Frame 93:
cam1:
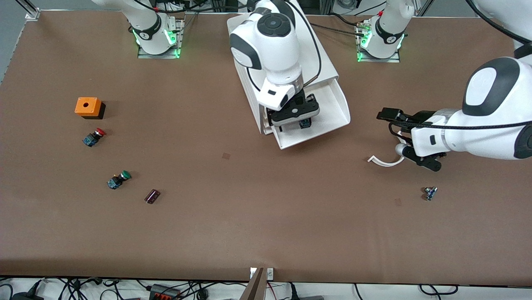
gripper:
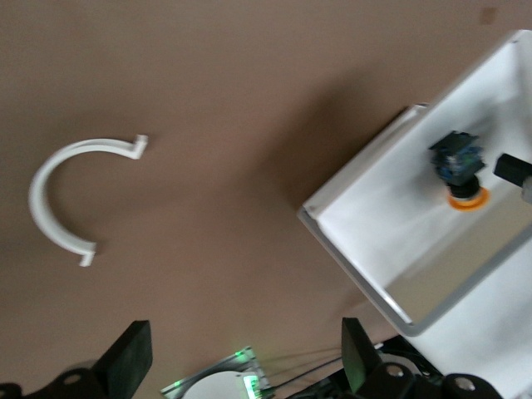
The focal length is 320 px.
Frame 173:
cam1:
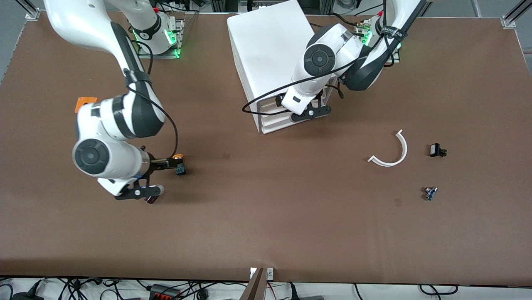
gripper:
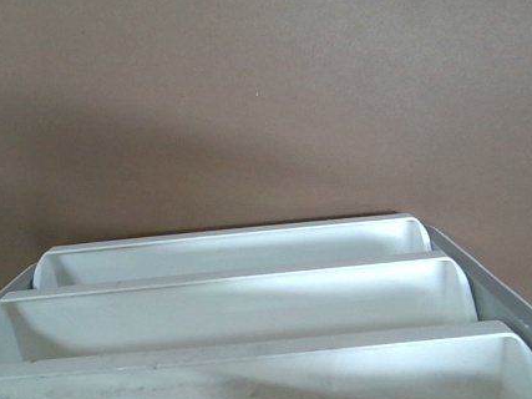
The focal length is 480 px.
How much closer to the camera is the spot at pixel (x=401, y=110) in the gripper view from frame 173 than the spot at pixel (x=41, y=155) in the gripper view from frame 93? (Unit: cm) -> 5.6
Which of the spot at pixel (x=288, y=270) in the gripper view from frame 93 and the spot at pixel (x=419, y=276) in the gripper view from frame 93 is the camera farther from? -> spot at pixel (x=288, y=270) in the gripper view from frame 93
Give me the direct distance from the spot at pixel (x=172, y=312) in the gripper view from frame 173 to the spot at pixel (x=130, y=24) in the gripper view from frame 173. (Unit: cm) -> 17.6
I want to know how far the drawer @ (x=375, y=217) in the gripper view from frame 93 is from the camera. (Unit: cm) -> 34.0
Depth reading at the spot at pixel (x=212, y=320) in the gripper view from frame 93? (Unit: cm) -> 59.1
